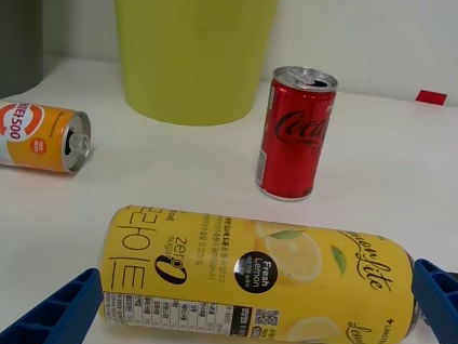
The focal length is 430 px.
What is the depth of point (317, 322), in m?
0.213
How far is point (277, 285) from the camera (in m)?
0.210
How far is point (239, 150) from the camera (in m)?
0.429
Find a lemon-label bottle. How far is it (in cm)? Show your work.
Location: (260, 282)
Endpoints: (253, 338), (266, 223)
Apparent size = √((266 - 253)² + (338 - 223)²) = 116 px
True size ≈ 6.0 cm
Distance from the camera = focal length × true size / apparent size = 430 × 6.0 / 116 = 22.2 cm
